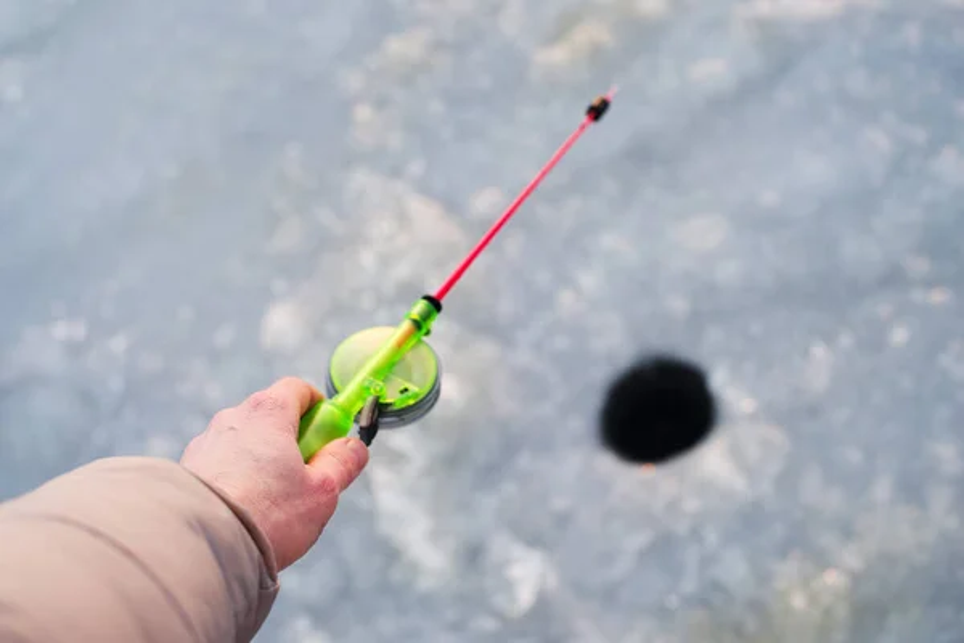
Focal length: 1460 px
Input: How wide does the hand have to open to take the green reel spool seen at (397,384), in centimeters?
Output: Around 6.3 cm
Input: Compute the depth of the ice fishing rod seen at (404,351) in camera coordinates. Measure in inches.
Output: Around 31.9 in
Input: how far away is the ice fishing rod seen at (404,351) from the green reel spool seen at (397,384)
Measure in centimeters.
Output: Around 1.9 cm
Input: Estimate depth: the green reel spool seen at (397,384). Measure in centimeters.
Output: Around 80.8 cm
